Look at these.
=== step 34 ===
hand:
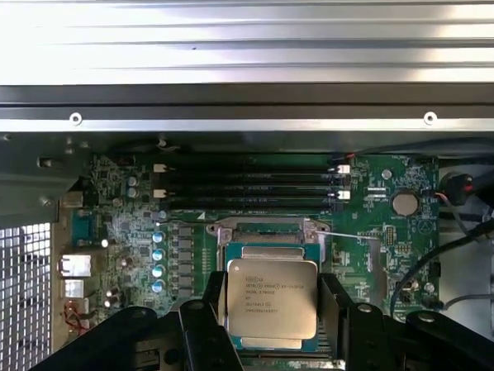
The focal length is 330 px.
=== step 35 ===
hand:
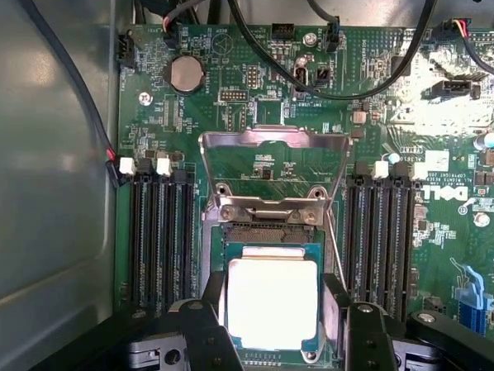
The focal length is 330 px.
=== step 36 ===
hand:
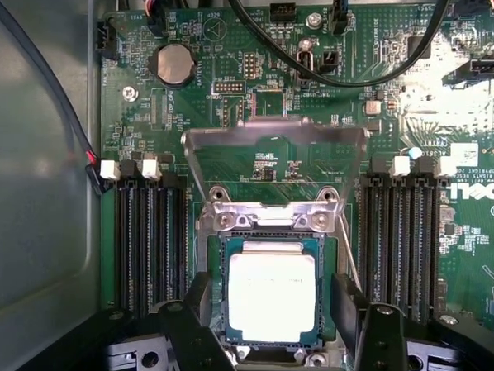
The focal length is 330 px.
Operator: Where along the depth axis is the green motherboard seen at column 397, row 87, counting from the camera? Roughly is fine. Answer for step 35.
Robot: Seen from the camera, the green motherboard seen at column 397, row 87 lies at a depth of 18 centimetres.
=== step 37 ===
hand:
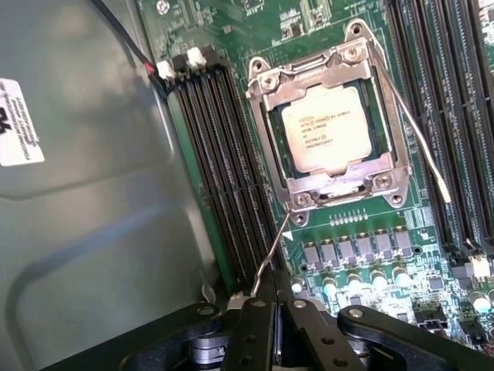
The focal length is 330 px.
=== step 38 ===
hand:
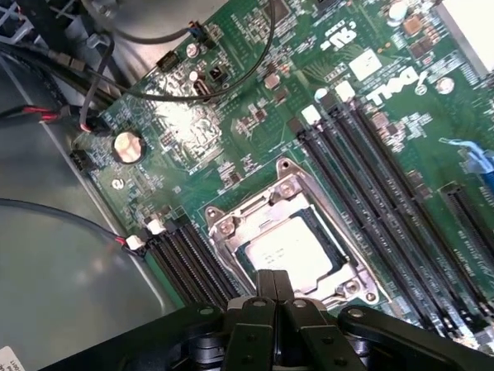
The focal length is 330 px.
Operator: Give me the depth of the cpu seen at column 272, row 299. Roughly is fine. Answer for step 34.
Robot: The estimated depth of the cpu seen at column 272, row 299 from the camera is 14 centimetres.
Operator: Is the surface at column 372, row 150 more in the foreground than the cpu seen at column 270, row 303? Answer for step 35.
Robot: No
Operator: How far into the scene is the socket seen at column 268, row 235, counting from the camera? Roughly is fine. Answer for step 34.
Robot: Measured from the camera, the socket seen at column 268, row 235 is 27 centimetres away.
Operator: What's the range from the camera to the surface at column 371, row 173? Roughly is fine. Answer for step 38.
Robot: The distance between the lens and the surface at column 371, row 173 is 18 centimetres.
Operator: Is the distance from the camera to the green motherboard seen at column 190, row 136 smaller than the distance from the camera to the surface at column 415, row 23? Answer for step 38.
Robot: No
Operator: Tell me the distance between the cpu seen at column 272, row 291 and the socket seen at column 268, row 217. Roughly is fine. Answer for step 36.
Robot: The socket seen at column 268, row 217 lies at a distance from the cpu seen at column 272, row 291 of about 4 centimetres.
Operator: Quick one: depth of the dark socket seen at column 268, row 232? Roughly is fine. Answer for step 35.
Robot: The dark socket seen at column 268, row 232 has a depth from the camera of 18 centimetres.
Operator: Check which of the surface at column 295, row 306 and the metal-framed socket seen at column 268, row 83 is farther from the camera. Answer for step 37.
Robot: In terms of distance to the camera, between the surface at column 295, row 306 and the metal-framed socket seen at column 268, row 83 the larger belongs to the metal-framed socket seen at column 268, row 83.
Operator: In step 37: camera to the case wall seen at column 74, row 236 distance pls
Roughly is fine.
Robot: The camera sees the case wall seen at column 74, row 236 at a depth of 12 centimetres.
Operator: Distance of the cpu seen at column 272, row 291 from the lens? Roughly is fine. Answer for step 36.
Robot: Relative to the camera, the cpu seen at column 272, row 291 sits at a depth of 16 centimetres.
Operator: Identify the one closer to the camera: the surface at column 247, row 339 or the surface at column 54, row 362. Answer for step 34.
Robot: Between the surface at column 247, row 339 and the surface at column 54, row 362, the one more in the foreground is the surface at column 54, row 362.
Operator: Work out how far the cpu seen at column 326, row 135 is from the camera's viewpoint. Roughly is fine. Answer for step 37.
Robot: The camera depth at the cpu seen at column 326, row 135 is 18 centimetres.
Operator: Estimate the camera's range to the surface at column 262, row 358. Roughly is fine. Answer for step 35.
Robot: From the look of it, the surface at column 262, row 358 is 19 centimetres from the camera.
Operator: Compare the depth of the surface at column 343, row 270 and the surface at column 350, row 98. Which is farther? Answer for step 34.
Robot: Of the surface at column 343, row 270 and the surface at column 350, row 98, the one with the larger depth is the surface at column 343, row 270.
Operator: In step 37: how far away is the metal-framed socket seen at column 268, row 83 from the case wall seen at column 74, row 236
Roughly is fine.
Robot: As the crow flies, the case wall seen at column 74, row 236 to the metal-framed socket seen at column 268, row 83 is 13 centimetres.
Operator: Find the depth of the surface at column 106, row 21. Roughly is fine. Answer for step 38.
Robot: The camera depth at the surface at column 106, row 21 is 22 centimetres.
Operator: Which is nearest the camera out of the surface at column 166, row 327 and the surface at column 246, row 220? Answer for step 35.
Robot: For the surface at column 166, row 327 versus the surface at column 246, row 220, closer to the camera is the surface at column 166, row 327.
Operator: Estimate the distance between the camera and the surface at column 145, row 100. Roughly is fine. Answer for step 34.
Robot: The estimated depth of the surface at column 145, row 100 from the camera is 13 centimetres.
